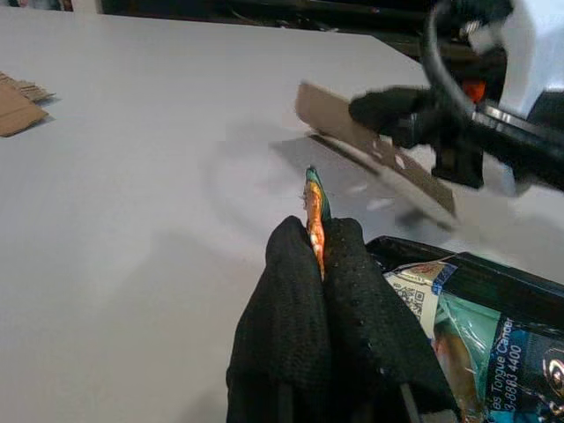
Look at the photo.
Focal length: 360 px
Between the point at (288, 150) and the point at (319, 195), the nearer to the camera turns out to be the point at (319, 195).
A string stretched from the point at (110, 291) to the point at (502, 89) would measure 21 centimeters.
The Euclidean distance from the point at (319, 195) to the point at (511, 409) measures 8 centimeters.
In camera coordinates, the point at (502, 89) has a depth of 16 centimeters.
Between the point at (362, 190) and the point at (110, 291), the nearer to the camera turns out to be the point at (110, 291).
The point at (211, 227) lies at roughly 22 centimeters from the camera.
